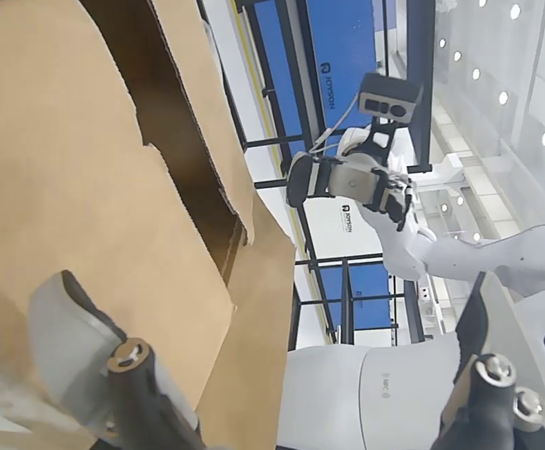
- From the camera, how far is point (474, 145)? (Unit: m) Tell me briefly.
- Close to 5.76m.
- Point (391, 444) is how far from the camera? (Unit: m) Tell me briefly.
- Roughly 0.39m.
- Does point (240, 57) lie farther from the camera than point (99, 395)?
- yep
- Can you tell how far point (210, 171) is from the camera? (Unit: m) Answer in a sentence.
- Its depth is about 0.41m.
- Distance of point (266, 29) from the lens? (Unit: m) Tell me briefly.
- Roughly 2.71m from the viewpoint.
